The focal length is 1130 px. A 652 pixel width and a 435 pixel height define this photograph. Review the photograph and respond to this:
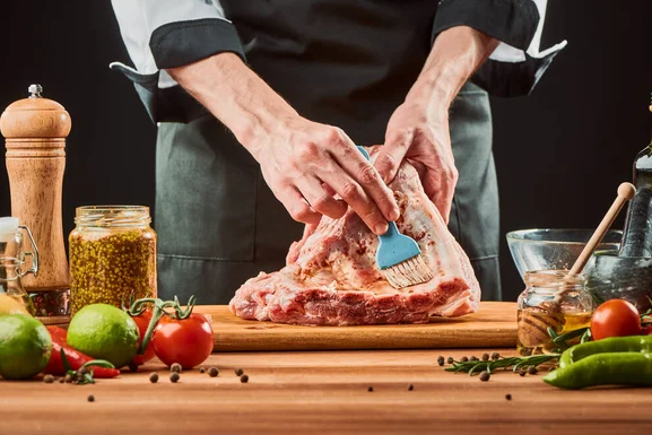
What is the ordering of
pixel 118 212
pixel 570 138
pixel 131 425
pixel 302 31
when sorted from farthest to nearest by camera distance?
pixel 570 138 → pixel 302 31 → pixel 118 212 → pixel 131 425

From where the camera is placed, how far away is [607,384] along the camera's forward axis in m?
2.03

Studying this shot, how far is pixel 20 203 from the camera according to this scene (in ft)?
8.62

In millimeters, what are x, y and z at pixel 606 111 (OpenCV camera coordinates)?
(1256, -476, 5066)

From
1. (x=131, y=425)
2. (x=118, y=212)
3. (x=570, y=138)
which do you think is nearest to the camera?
(x=131, y=425)

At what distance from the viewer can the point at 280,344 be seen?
2.49 m

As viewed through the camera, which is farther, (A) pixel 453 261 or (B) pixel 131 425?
(A) pixel 453 261

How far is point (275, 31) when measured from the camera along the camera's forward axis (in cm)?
350

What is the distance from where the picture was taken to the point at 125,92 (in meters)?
4.86

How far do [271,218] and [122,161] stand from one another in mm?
1482

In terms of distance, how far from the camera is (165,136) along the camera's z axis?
3786 millimetres

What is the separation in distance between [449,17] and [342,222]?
0.90 metres

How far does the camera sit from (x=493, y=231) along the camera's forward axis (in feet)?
12.5

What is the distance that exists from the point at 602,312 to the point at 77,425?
1.02m

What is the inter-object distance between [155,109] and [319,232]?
915mm

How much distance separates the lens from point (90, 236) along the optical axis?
2533 millimetres

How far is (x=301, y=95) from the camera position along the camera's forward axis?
11.5ft

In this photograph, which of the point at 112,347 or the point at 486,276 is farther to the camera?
the point at 486,276

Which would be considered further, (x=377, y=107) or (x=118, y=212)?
(x=377, y=107)

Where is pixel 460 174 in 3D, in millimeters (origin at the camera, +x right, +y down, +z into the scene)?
(441, -141, 3709)

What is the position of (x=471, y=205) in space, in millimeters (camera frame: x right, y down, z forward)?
(480, -41, 3724)

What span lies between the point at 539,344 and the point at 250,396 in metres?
0.65

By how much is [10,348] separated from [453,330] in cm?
100
